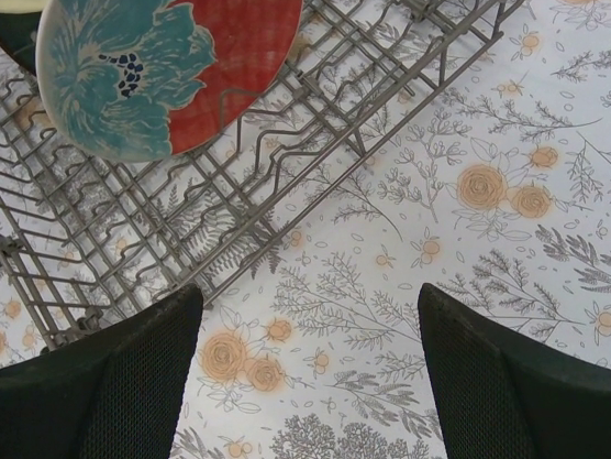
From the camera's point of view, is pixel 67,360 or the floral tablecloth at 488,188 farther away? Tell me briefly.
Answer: Farther: the floral tablecloth at 488,188
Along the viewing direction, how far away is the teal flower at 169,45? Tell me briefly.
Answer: I'd estimate 32.3 cm.
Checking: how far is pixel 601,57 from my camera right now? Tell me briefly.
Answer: Estimated at 35.7 cm.
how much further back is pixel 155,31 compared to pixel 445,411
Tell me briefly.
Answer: About 18.9 cm.
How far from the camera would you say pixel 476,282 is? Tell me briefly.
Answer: Looks like 34.4 cm.
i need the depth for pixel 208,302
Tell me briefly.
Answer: It's roughly 35.3 cm from the lens.
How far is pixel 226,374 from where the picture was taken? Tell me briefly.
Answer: Approximately 37.6 cm.
